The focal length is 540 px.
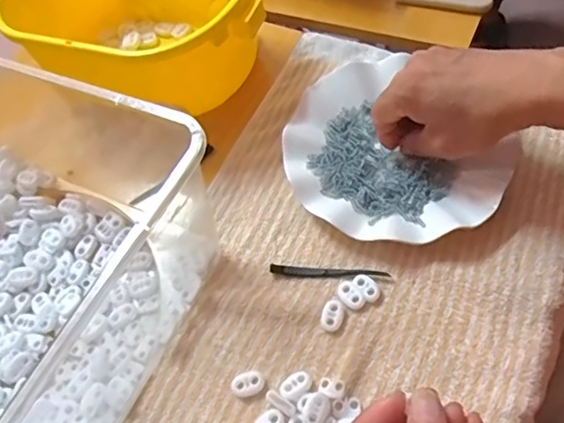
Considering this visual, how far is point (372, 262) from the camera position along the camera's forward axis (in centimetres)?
41.3

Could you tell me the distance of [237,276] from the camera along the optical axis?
42.8 cm

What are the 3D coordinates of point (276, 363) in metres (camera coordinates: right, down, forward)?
(-0.004, 0.107, 0.390)

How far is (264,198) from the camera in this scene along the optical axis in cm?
46.0

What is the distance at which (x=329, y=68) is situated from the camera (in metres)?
0.531

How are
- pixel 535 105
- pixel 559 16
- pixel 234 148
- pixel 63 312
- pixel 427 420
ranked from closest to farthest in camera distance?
pixel 427 420, pixel 535 105, pixel 63 312, pixel 234 148, pixel 559 16

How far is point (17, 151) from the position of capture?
0.514 m

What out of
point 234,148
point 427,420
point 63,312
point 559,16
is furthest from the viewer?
point 559,16

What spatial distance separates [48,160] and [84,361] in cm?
20.2

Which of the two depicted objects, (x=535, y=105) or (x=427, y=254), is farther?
(x=427, y=254)

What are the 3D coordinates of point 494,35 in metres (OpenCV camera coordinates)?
(0.481, -0.398, 1.191)

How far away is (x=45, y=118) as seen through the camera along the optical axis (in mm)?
511

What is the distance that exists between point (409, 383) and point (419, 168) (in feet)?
0.549

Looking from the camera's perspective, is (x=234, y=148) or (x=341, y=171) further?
(x=234, y=148)

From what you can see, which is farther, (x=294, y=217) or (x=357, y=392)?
(x=294, y=217)

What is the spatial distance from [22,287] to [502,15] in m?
1.155

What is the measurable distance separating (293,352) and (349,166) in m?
0.156

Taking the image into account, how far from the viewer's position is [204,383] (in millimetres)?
391

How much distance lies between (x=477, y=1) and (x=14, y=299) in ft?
1.662

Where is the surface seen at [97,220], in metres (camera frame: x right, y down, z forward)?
(-0.157, 0.007, 0.473)

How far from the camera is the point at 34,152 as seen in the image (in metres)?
0.515

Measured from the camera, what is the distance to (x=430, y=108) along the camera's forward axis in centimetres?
37.2

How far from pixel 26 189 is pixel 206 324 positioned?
0.689 ft
